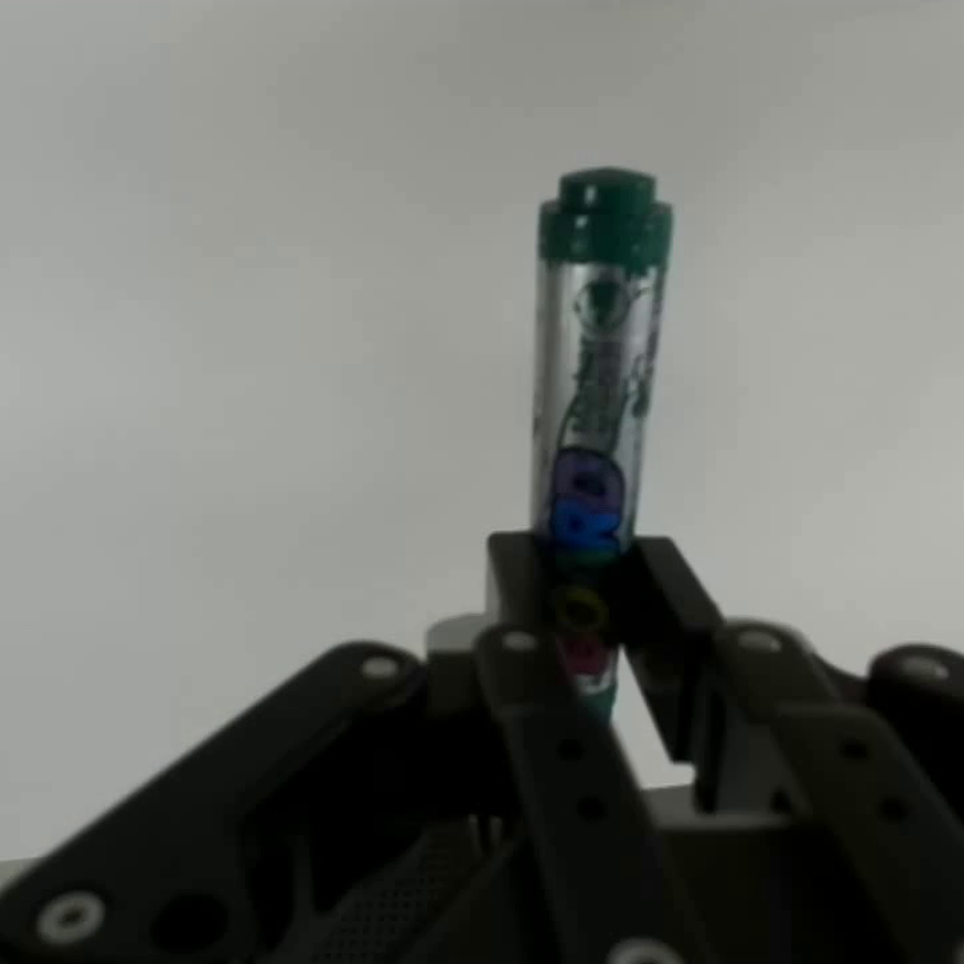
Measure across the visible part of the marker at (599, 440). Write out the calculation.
True size ≈ 1.7 cm
Opposite edges: (533, 435), (643, 444)
Size in the image = √((643 − 533)² + (444 − 435)²) = 110 px
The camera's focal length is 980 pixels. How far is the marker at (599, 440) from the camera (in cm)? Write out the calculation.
Depth = focal length × true size ÷ size in the image = 980 × 1.7 ÷ 110 = 15.1 cm
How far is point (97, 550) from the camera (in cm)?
40.3
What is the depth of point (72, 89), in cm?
28.1
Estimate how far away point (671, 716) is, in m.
0.14
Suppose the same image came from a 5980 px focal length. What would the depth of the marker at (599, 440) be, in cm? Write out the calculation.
Depth = focal length × true size ÷ size in the image = 5980 × 1.7 ÷ 110 = 92.4 cm
